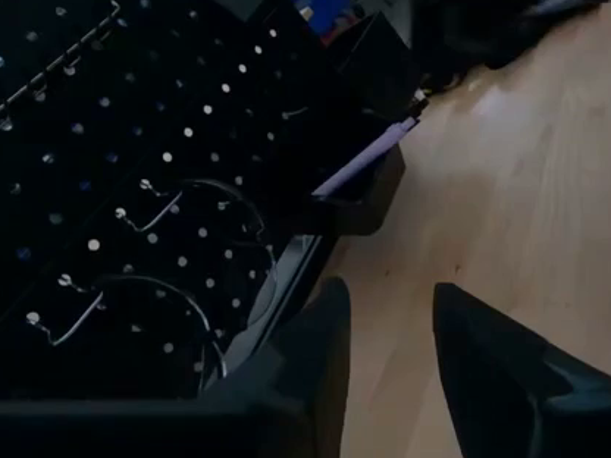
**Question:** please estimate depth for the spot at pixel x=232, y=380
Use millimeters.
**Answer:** 65

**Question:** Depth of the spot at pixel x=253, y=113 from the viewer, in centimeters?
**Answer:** 48.3

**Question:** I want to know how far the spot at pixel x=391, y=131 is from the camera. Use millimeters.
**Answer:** 346

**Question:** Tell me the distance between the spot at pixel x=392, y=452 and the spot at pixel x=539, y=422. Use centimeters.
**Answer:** 26.9

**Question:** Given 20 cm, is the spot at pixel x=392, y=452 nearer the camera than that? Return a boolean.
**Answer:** false

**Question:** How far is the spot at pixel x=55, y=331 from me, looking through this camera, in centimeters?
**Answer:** 35.6

